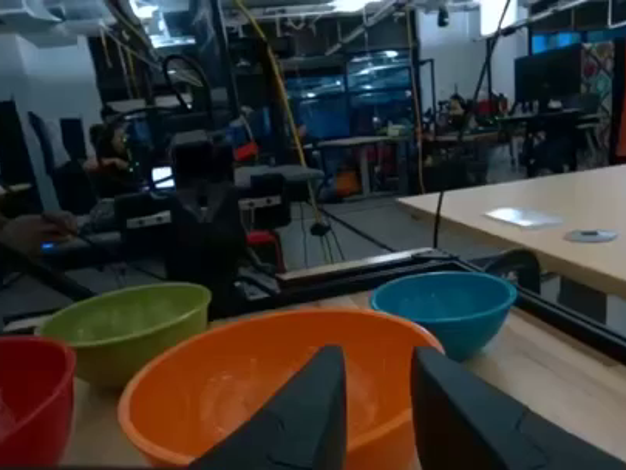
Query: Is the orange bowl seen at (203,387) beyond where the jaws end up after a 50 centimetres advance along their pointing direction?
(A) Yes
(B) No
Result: B
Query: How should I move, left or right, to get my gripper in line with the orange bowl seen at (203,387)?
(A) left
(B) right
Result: A
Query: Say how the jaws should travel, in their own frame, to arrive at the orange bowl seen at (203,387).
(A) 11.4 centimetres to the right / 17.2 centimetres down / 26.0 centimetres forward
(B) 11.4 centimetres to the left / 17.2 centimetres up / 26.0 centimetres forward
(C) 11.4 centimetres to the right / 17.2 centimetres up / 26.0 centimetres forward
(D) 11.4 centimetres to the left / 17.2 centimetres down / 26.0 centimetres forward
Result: D
